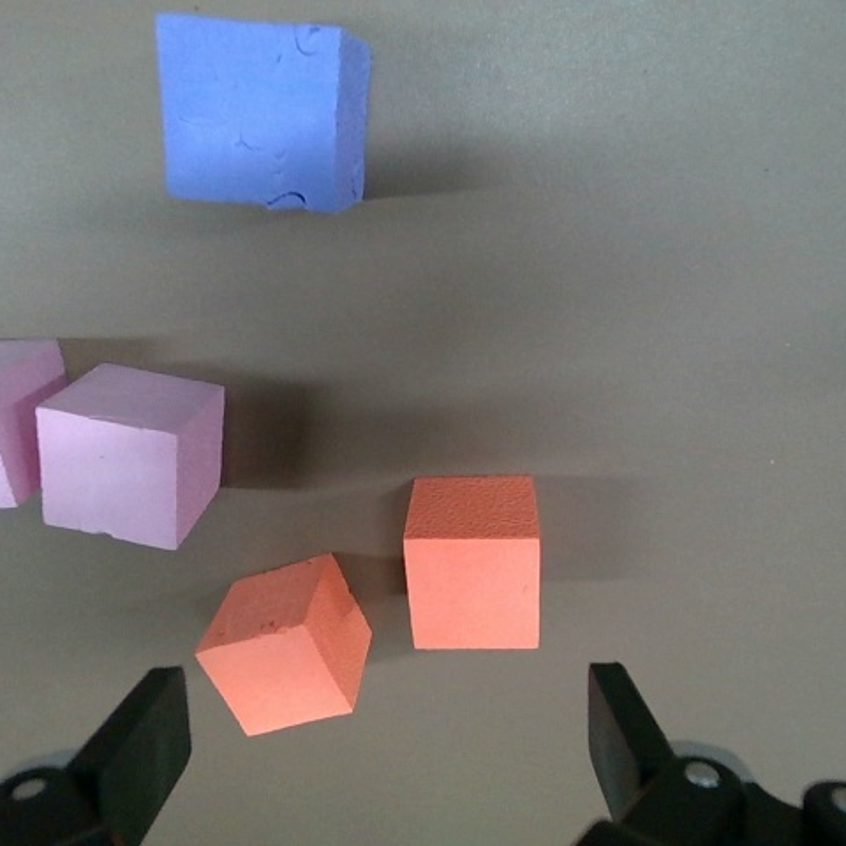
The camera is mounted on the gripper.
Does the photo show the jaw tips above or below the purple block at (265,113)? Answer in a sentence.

The jaw tips appear below the purple block at (265,113) in the photo.

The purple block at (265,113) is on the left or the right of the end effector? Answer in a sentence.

Relative to the gripper, the purple block at (265,113) is on the left.

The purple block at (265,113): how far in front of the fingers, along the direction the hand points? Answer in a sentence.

Measured along the approach axis, the fingertips are short of the purple block at (265,113) by 9 centimeters.

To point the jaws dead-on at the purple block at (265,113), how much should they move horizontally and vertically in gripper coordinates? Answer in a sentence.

It's 5 centimeters to the left and 16 centimeters up in the gripper's frame.

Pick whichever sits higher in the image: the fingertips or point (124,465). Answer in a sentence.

Point (124,465) is higher in the image.

